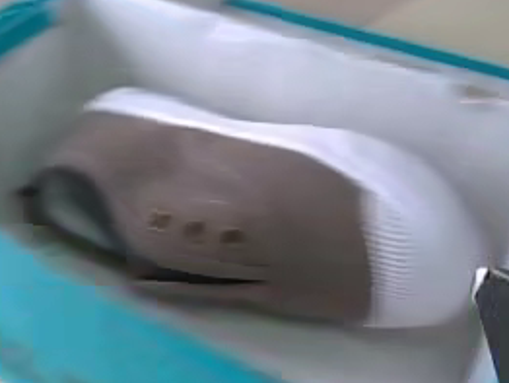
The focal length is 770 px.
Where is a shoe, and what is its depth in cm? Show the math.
Pixel: (288, 220)
Opposite edges: (42, 171), (484, 259)
Apparent size = √((484 − 42)² + (259 − 171)²) = 451 px
True size ≈ 15.4 cm
Distance from the camera = focal length × true size ÷ apparent size = 770 × 15.4 ÷ 451 = 26.3 cm
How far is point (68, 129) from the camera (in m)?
0.297
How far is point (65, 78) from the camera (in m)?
0.294
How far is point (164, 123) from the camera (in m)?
0.273
